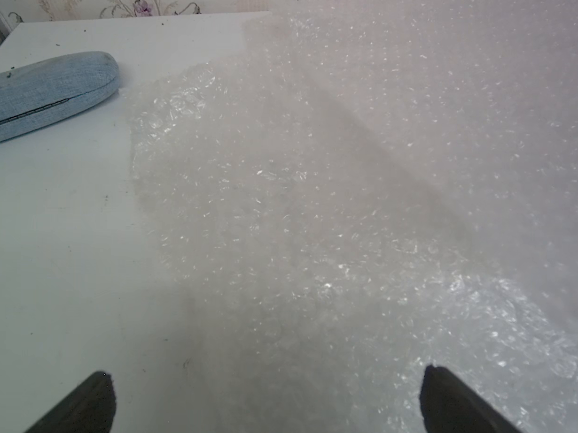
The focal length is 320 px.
Q: how far up or down should you move the gripper, in its own frame, to line up on the bubble wrap at x=410, y=172? Answer in cm.
A: up: 1.1
Q: Where is the pale blue oval case at x=10, y=102 relative to my fingertips, in my own frame? Answer in cm.
A: left: 20.6, up: 4.5, forward: 19.4
Q: Align with the bubble wrap at x=410, y=172: left or right?
A: right
Q: Compute the distance along the gripper's forward axis from the finger tips to the bubble wrap at x=410, y=172. Answer in cm.
A: 13.9
